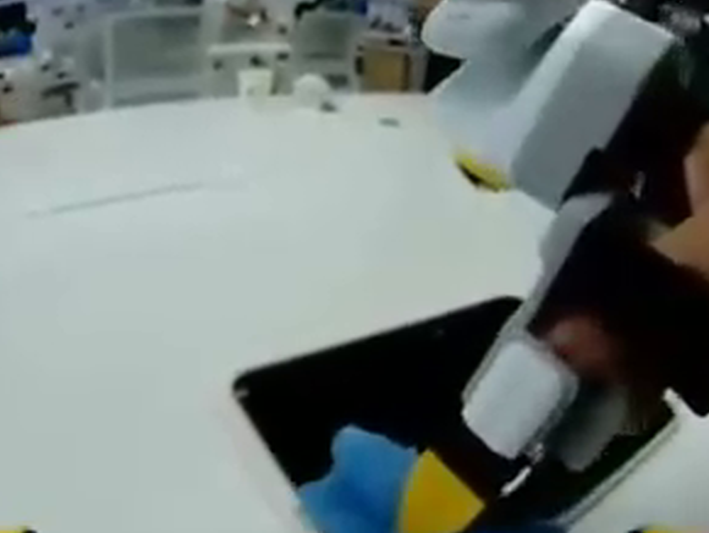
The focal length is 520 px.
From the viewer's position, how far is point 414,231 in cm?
49.5

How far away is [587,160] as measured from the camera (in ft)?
0.388

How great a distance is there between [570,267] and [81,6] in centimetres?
557.1

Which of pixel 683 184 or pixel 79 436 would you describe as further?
pixel 79 436

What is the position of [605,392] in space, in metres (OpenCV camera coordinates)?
(0.065, 0.031, 0.120)

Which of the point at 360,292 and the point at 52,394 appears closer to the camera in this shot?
the point at 52,394

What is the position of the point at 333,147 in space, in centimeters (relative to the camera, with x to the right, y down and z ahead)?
(-3.0, -17.8, 76.3)

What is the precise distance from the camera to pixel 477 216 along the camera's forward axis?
21.77 inches

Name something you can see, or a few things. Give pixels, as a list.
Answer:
- mirror [389, 394]

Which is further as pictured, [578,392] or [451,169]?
[451,169]

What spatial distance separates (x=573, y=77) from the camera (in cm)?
11.7

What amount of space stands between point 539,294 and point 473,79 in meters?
0.066

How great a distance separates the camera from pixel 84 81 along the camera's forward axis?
2398 mm

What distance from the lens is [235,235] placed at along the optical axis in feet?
1.487

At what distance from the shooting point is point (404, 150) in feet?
2.604

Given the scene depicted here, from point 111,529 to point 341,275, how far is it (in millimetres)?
262

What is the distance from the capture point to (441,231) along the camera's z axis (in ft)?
1.643

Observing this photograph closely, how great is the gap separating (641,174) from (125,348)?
0.284m
